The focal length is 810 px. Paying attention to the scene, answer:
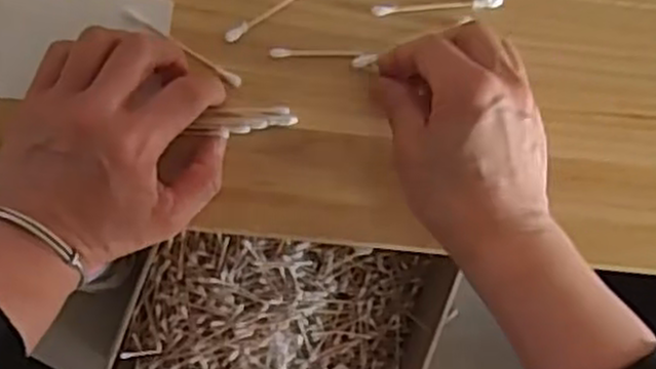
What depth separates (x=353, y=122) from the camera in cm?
44.5

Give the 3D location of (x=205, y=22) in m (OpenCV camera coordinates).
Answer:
(-0.067, -0.090, 0.439)

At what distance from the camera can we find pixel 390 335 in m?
0.915

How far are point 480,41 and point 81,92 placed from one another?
198mm

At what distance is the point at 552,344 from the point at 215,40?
23.3 centimetres

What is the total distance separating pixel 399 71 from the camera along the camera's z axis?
0.422m

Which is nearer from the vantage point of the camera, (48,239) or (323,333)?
(48,239)

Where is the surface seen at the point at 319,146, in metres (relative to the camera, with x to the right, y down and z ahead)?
(-0.005, -0.021, 0.442)

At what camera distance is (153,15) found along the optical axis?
434 mm

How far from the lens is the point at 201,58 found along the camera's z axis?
0.434 metres

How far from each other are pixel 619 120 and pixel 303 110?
18.0cm

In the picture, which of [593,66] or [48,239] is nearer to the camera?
[48,239]

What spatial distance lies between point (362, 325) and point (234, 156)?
1.674ft

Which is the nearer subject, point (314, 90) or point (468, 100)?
point (468, 100)

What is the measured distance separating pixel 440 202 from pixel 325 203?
84mm

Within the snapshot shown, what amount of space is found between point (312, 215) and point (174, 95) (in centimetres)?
10.6

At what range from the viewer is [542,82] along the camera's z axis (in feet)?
1.518

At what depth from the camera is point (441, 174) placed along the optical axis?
1.243 ft

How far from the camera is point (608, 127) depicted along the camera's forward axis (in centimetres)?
46.4

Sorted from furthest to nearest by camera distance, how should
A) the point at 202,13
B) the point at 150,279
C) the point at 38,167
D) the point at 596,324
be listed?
the point at 150,279, the point at 202,13, the point at 38,167, the point at 596,324

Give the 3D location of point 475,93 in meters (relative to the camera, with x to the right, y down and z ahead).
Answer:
(0.067, -0.042, 0.371)

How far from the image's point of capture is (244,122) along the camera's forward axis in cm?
43.2

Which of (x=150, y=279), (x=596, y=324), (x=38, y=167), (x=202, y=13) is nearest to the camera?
(x=596, y=324)
